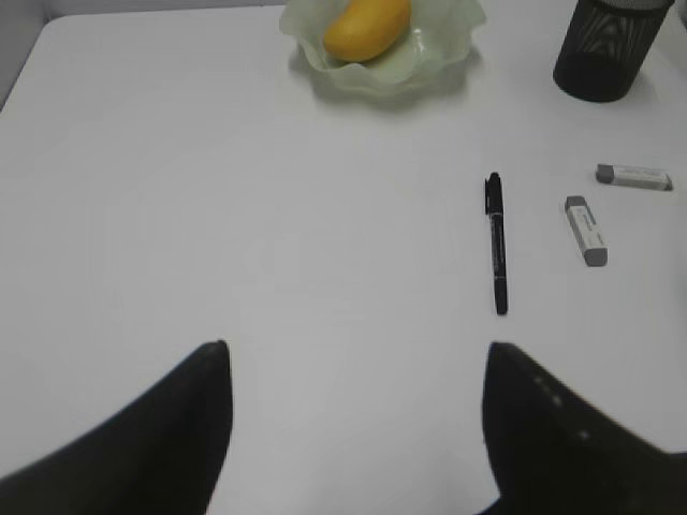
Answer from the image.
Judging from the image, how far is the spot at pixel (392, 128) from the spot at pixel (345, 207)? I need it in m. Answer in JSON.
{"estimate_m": 0.114}
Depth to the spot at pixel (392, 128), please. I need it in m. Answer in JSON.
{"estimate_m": 0.521}
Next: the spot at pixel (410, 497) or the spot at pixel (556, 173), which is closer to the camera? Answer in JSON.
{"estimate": "spot at pixel (410, 497)"}
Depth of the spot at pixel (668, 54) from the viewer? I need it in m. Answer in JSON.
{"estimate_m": 0.594}
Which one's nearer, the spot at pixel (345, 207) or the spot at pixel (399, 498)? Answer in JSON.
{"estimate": "spot at pixel (399, 498)"}
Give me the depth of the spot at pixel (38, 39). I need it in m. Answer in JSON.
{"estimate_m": 0.618}
